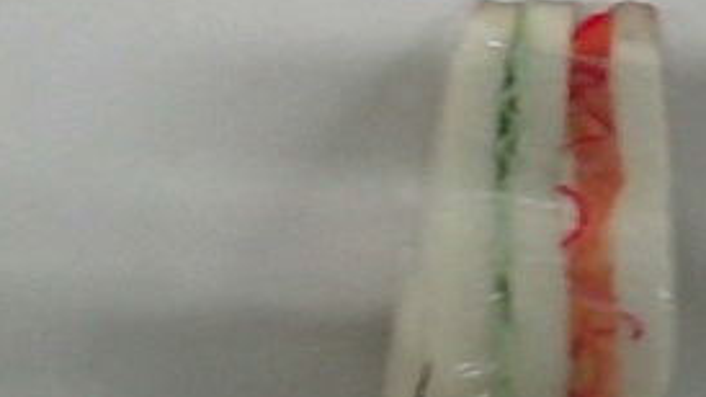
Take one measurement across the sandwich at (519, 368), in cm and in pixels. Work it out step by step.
True span: about 6.0 cm
Edges: (389, 354), (668, 386)
Apparent span = sqrt((668 - 389)^2 + (386 - 354)^2) = 281 px
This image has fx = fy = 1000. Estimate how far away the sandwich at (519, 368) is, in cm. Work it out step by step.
Distance = focal length * true span / apparent span = 1000 * 6.0 / 281 = 21.4 cm
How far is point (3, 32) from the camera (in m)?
0.258
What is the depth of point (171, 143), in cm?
26.5
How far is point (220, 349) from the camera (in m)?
0.278
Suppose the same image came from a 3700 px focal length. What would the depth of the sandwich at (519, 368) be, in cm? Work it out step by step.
Distance = focal length * true span / apparent span = 3700 * 6.0 / 281 = 79.0 cm
